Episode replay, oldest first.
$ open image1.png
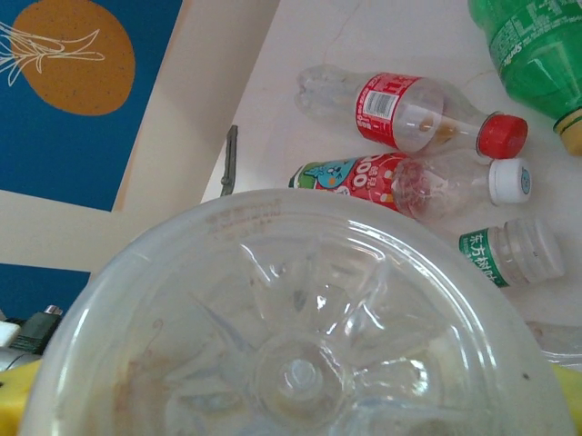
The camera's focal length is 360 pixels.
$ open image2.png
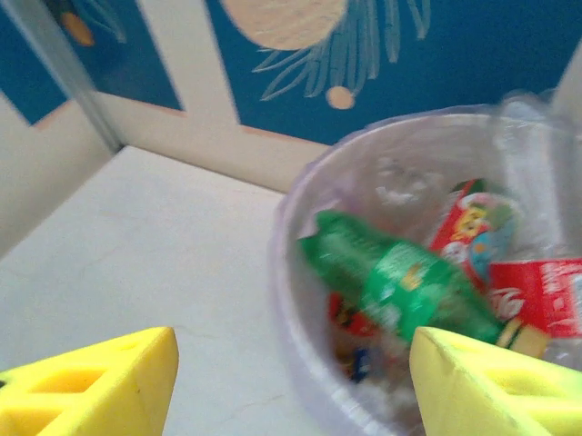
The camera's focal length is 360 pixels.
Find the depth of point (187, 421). 45.0cm.
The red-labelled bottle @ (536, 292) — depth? 21.5cm.
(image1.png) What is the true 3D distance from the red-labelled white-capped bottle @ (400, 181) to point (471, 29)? 16.3cm.
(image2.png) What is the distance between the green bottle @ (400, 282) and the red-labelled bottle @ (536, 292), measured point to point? 8.3cm.
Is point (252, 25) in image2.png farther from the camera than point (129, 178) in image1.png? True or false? False.
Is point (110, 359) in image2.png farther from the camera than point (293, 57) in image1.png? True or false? False.
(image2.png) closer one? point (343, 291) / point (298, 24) Point (343, 291).
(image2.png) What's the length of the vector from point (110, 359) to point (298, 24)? 43.6cm.
